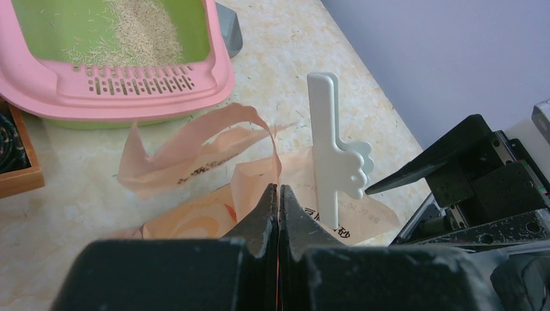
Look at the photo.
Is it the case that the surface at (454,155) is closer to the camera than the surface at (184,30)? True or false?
True
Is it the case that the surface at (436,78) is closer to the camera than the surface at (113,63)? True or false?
False
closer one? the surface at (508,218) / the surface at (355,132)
The surface at (508,218)
